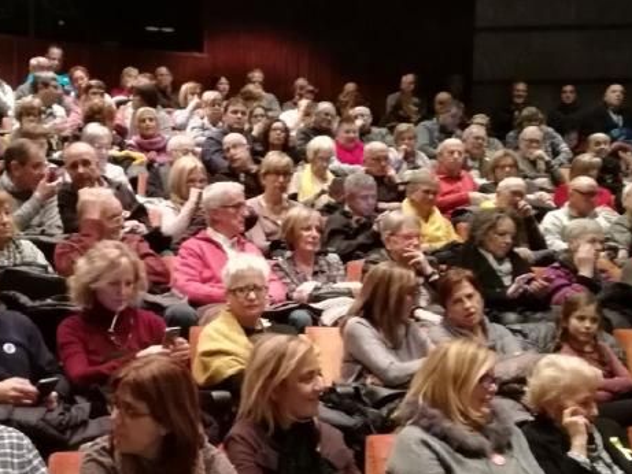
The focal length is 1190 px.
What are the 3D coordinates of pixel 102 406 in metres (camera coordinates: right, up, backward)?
(-0.56, -0.44, -3.06)

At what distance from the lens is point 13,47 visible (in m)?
10.5

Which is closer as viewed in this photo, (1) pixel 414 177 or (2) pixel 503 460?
(2) pixel 503 460

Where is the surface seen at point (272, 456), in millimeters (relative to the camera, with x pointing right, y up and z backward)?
(-92, -467, -2515)

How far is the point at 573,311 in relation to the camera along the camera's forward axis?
3.82 m

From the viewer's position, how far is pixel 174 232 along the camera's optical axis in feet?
15.9

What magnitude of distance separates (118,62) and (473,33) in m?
3.35

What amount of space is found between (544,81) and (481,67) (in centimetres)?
63

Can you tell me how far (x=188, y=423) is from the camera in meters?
2.17

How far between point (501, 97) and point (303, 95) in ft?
8.57

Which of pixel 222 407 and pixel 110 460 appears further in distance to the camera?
pixel 222 407

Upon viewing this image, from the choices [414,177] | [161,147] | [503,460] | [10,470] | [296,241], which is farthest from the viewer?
[161,147]

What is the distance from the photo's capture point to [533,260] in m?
4.97

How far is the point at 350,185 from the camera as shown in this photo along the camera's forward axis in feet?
18.1

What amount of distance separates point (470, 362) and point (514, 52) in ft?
29.5

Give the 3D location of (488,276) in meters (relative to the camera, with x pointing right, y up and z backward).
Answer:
(0.65, -0.15, -4.58)

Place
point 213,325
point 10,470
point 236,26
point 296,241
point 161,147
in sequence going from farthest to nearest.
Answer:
point 236,26 > point 161,147 > point 296,241 > point 213,325 > point 10,470

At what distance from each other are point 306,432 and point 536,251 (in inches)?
113

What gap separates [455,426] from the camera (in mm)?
2665

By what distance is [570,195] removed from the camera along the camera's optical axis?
585 centimetres

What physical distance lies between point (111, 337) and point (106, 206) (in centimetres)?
77

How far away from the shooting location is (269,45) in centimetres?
1179

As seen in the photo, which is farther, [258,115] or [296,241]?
[258,115]
